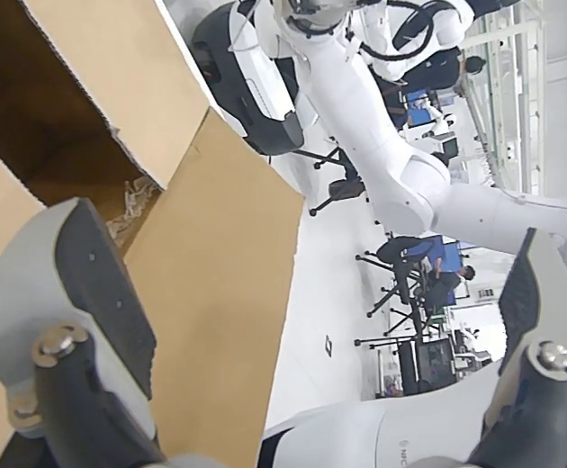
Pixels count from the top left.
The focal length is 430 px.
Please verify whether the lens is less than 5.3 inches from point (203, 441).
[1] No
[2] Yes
1

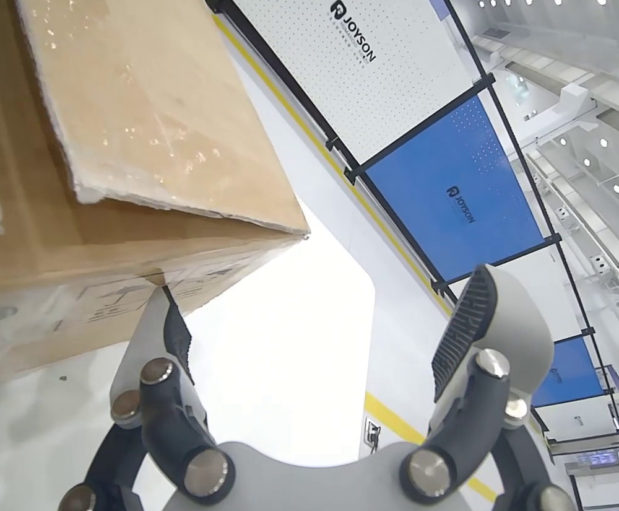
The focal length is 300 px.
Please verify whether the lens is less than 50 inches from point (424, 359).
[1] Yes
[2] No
2

